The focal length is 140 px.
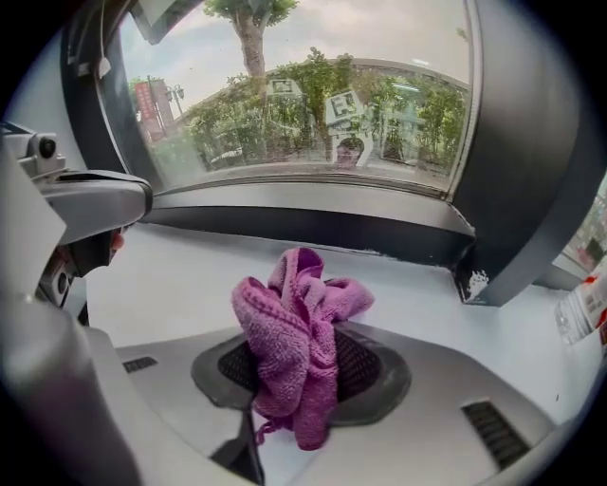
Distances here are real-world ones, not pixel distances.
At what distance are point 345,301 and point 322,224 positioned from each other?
0.074m

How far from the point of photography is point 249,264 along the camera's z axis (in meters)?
0.161

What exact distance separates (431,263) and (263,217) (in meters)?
0.191

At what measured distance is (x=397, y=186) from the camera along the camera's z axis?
0.490ft

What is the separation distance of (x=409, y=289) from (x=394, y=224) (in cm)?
6.3

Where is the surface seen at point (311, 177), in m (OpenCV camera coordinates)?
(0.011, -0.092, 0.181)

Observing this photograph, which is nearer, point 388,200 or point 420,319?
point 420,319

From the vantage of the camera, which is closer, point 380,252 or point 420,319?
point 420,319

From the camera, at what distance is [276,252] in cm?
16.5

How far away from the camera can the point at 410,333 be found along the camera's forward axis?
89 mm

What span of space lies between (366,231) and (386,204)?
0.111 ft

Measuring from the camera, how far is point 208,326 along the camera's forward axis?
0.117 metres

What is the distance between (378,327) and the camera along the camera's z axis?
99 mm

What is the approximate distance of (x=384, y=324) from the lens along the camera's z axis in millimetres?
99

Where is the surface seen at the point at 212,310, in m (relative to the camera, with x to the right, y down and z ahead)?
(-0.095, 0.067, 0.128)

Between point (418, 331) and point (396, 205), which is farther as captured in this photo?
point (396, 205)

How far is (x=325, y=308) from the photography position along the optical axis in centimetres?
8.9

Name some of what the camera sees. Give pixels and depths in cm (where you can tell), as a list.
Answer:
- bunched purple cloth (285,333)
- white sill (172,286): 15.5 cm
- dark upright window post (531,191)
- clear bottle (583,305)
